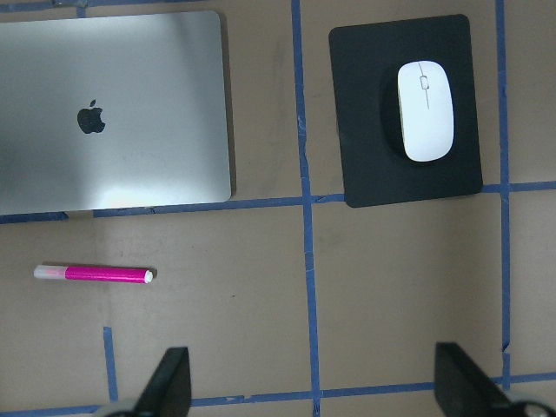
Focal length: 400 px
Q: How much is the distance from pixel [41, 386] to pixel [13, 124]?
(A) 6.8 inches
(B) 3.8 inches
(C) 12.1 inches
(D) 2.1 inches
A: (C)
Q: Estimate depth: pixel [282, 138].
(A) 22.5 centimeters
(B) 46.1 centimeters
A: (B)
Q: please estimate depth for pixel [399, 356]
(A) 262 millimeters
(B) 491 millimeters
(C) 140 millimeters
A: (B)
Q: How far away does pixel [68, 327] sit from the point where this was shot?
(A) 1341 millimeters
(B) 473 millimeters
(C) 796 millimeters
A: (B)
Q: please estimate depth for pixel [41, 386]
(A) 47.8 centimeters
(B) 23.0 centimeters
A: (A)
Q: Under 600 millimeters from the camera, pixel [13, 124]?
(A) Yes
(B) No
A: (A)
